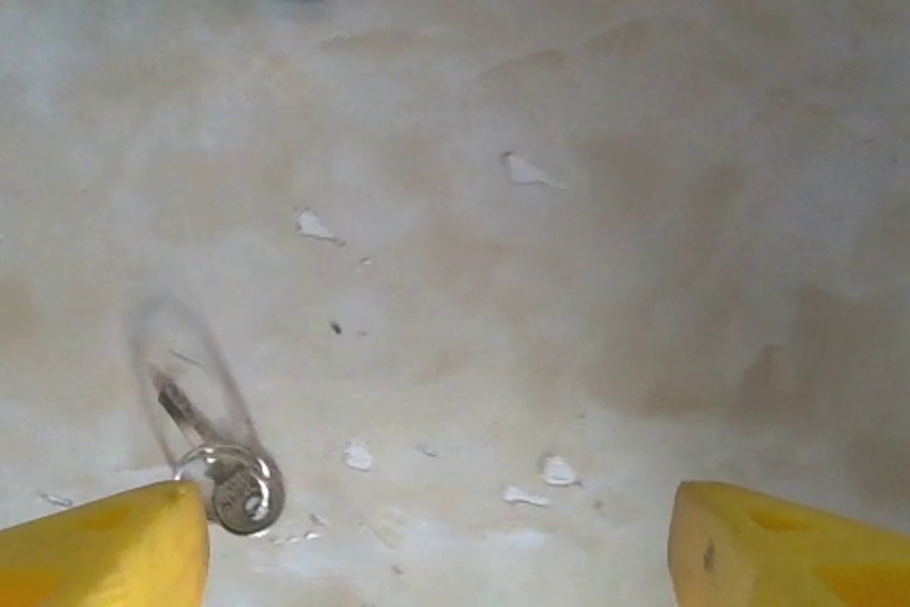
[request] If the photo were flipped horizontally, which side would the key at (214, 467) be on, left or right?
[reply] Right.
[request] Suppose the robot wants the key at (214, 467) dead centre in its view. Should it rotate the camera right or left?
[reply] Left.
